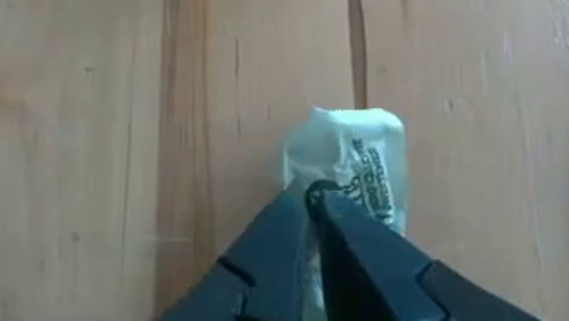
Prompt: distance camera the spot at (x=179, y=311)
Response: roughly 6.4 cm

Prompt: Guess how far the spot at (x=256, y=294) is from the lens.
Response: roughly 6.7 cm

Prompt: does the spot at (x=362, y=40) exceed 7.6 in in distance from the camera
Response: nope

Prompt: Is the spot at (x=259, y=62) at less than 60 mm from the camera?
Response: nope

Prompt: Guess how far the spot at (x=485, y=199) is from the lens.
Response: roughly 12.7 cm

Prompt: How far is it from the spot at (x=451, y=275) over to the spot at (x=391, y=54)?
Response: roughly 6.9 cm

